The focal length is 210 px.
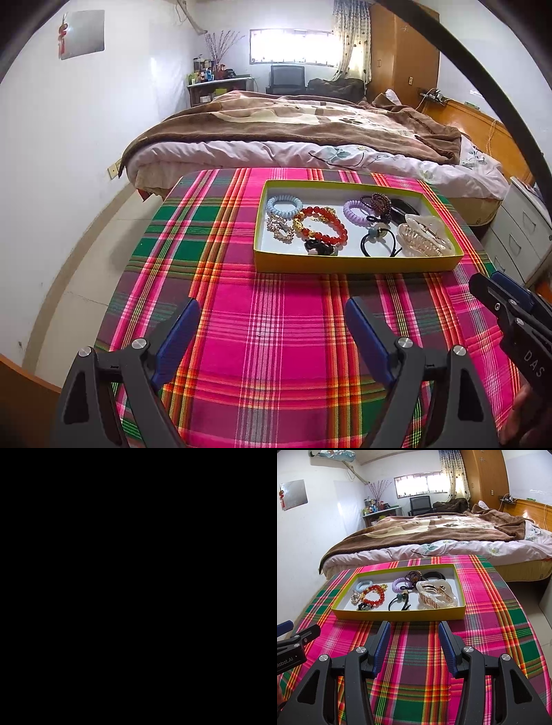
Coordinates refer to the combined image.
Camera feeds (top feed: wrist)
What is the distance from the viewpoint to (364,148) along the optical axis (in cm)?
65.0

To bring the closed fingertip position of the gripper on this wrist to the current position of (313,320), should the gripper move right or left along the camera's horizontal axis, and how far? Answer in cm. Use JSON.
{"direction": "right", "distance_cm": 3.9}

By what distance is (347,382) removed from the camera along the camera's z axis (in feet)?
0.48

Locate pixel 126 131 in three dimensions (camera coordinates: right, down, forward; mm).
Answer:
(-1117, -834, 1162)

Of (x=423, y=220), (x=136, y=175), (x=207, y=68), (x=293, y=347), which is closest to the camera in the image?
(x=293, y=347)

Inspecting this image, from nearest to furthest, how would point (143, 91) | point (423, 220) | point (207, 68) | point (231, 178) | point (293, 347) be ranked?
1. point (293, 347)
2. point (423, 220)
3. point (231, 178)
4. point (143, 91)
5. point (207, 68)

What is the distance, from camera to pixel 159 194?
0.71 m

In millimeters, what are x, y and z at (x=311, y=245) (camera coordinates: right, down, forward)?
(45, 5, 247)

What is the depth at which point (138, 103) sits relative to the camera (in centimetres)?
119.5

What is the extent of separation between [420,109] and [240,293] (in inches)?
94.07

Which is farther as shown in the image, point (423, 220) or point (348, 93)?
point (348, 93)

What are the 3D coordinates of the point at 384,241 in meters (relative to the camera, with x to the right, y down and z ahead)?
(0.151, 0.001, 0.262)

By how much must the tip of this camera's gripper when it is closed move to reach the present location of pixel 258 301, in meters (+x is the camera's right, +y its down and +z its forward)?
(-0.015, 0.026, 0.077)

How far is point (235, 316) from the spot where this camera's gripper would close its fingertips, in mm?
83

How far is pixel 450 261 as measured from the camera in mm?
205

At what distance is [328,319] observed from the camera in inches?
7.56

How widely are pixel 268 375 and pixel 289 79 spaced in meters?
2.87

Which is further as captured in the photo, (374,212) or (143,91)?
(143,91)

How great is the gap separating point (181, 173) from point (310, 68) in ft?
8.22

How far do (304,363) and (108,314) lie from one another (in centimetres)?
22.1

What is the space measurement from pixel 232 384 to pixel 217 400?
20 millimetres

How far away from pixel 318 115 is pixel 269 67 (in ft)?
6.06

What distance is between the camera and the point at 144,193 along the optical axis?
78.5 centimetres

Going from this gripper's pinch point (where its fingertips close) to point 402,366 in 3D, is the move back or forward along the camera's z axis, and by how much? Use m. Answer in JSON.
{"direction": "back", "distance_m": 0.080}

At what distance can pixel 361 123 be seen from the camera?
0.99m

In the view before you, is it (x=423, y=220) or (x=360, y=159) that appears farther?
(x=360, y=159)

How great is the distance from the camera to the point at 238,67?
203.0 cm
